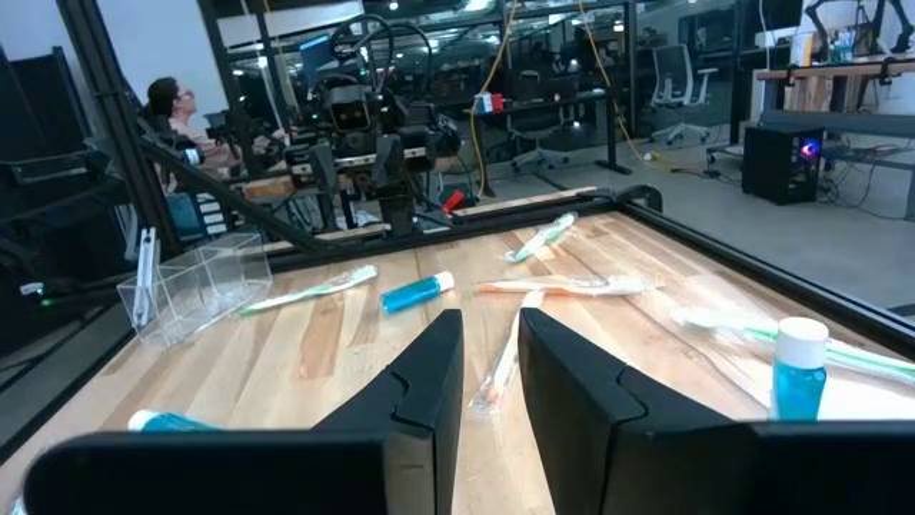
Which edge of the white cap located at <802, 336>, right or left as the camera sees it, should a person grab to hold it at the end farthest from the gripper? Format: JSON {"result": "right"}
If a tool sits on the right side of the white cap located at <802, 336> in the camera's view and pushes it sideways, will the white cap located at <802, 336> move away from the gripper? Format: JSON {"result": "no"}
